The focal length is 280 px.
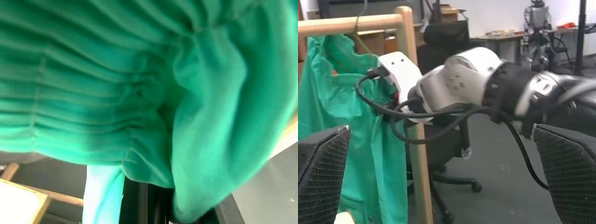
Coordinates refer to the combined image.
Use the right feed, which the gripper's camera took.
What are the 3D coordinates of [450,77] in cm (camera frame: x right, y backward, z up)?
(0.3, -32.0, 4.0)

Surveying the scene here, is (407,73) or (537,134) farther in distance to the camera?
(407,73)

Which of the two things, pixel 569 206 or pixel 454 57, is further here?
pixel 454 57

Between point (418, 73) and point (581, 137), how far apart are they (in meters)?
0.336

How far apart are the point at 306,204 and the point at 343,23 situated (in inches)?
16.78

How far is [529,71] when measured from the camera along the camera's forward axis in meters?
0.293

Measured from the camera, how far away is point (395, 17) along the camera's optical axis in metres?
0.452

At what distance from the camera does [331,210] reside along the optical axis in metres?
0.079

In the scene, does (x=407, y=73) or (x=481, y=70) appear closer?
(x=481, y=70)

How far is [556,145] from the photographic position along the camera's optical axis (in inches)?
3.65

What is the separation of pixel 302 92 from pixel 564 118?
1.445 ft

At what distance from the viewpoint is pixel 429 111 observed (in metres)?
0.353

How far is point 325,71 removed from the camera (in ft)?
1.571

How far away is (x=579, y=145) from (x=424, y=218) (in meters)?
0.603

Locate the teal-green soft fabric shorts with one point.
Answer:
(353, 151)

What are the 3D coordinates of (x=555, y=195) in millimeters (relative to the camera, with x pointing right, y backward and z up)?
(36, -94, -28)

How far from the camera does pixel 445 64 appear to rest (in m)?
0.321

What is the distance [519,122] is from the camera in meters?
0.289
